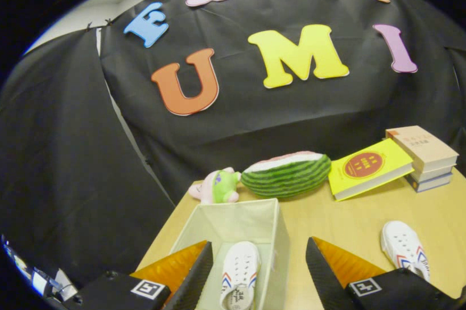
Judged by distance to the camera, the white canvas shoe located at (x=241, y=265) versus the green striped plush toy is closer.
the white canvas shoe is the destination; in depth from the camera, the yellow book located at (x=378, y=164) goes closer
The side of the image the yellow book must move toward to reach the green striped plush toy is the left.
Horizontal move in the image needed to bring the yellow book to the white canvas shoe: left.
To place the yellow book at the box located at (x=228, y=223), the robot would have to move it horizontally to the left in the image.
